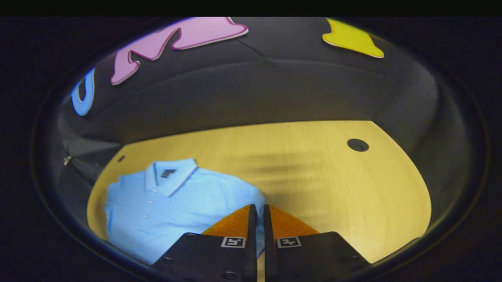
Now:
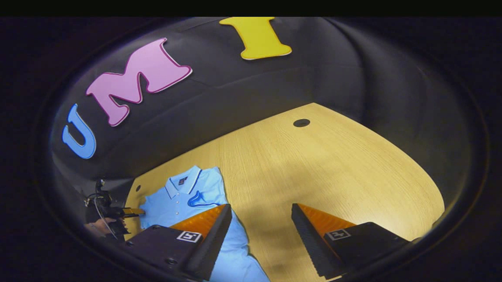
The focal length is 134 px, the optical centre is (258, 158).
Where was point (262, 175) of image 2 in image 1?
hidden
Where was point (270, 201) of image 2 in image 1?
hidden
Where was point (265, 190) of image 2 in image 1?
hidden
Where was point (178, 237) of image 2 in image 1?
on the gripper
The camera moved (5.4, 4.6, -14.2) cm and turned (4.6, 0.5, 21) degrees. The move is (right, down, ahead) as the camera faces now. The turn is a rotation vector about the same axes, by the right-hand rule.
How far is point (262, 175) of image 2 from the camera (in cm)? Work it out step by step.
Same point in image 1: hidden, so can't triangulate
Depth ≈ 32.1 cm
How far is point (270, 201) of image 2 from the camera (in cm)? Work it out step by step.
Same point in image 1: hidden, so can't triangulate
Depth ≈ 26.1 cm
